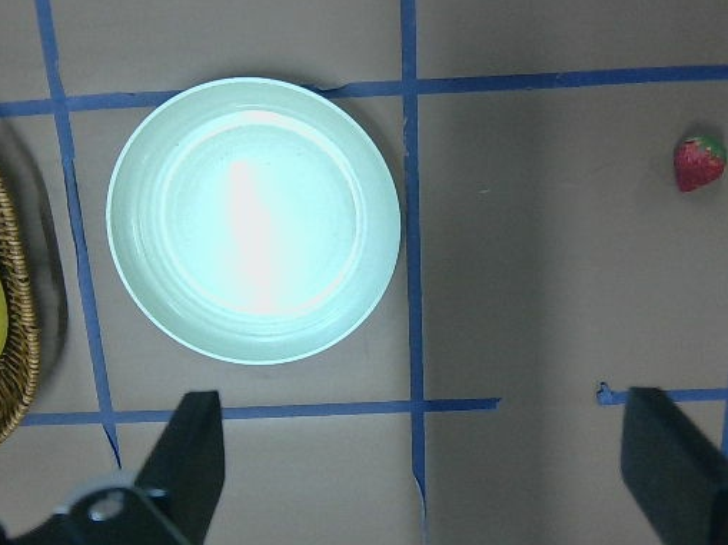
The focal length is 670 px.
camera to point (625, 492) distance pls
0.537 metres
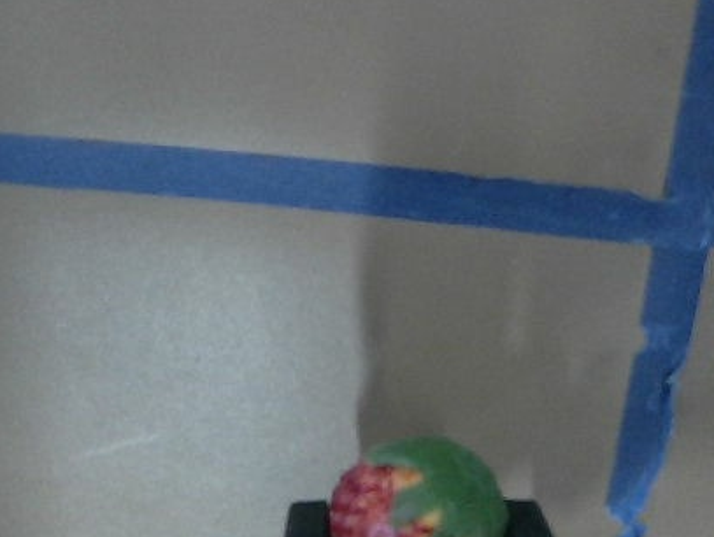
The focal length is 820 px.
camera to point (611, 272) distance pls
0.152 metres
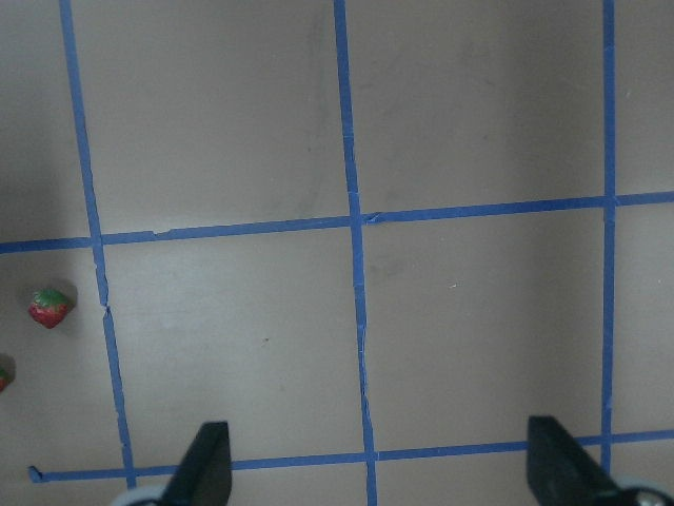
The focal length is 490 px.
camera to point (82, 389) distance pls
0.477 metres
